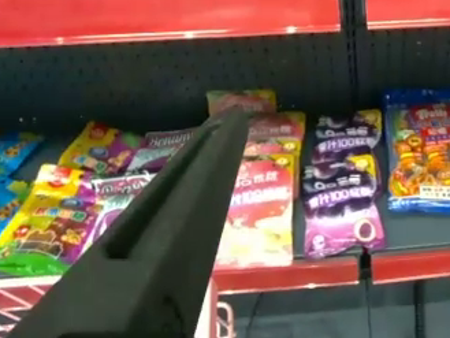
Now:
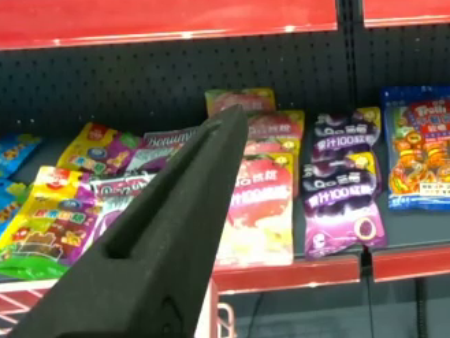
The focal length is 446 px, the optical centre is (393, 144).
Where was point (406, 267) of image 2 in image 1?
[405, 269]
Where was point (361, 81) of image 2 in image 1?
[363, 83]
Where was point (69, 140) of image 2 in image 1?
[71, 138]
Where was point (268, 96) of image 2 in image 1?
[270, 97]
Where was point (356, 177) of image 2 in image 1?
[356, 179]
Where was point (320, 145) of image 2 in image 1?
[321, 147]
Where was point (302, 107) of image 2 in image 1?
[303, 109]
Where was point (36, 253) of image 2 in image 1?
[36, 251]
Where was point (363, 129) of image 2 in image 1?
[363, 131]
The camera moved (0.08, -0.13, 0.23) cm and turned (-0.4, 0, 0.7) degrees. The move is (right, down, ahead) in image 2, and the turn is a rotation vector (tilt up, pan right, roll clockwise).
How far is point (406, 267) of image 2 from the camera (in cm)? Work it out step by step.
Same point in image 1: (405, 269)
Lens distortion: small
Without the rotation = (405, 269) rotated by (0.4, 0, -0.7) degrees = (406, 265)
Disparity in y = 265 - 267 = -2 px, too small to triangulate
Depth ~ 61.7 cm
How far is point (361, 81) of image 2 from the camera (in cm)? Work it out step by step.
Same point in image 1: (363, 83)
Lens distortion: small
Without the rotation = (363, 83) rotated by (0.4, 0, -0.7) degrees = (362, 80)
Disparity in x = 362 - 361 = 1 px, too small to triangulate
Depth ~ 74.8 cm
